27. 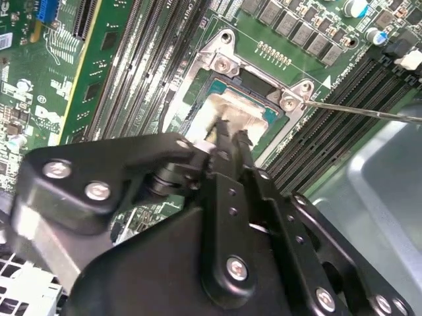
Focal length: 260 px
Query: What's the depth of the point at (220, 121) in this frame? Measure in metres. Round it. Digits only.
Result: 0.16
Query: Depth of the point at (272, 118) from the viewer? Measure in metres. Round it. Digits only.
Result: 0.16
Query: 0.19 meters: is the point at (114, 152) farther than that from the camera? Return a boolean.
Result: False
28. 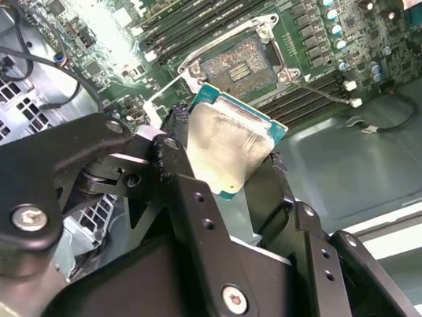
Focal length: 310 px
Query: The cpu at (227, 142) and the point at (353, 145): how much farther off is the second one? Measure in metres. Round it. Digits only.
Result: 0.15
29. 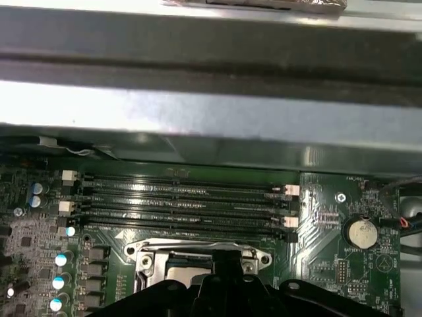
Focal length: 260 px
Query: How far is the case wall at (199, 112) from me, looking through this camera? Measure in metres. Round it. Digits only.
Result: 0.04
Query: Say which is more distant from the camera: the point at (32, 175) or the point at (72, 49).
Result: point at (32, 175)
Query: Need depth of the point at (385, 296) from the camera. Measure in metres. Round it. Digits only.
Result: 0.18
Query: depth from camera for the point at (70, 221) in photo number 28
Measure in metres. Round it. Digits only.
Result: 0.31
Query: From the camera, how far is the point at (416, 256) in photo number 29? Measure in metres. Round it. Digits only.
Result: 0.20
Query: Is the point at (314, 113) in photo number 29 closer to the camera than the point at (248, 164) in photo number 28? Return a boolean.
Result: True
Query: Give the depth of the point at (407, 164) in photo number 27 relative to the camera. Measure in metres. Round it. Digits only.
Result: 0.15
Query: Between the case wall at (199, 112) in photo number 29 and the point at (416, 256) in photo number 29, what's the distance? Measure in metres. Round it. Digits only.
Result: 0.24
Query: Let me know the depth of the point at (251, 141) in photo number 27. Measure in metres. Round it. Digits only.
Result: 0.17
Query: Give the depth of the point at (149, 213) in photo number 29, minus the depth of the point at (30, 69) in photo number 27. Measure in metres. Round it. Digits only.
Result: 0.03
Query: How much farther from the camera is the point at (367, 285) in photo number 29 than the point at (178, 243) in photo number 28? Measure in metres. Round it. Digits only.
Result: 0.11
